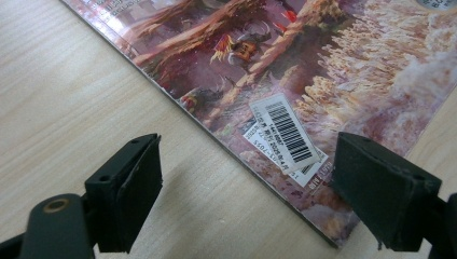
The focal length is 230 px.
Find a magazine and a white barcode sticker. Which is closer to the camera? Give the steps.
Magazine: at (288, 72), depth: about 12.8 cm
White barcode sticker: at (295, 154), depth: about 10.7 cm
Comparison: 10.7 < 12.8
Closer to the camera: white barcode sticker
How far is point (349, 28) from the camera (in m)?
0.14
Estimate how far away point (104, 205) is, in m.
0.06
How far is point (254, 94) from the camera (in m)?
0.12
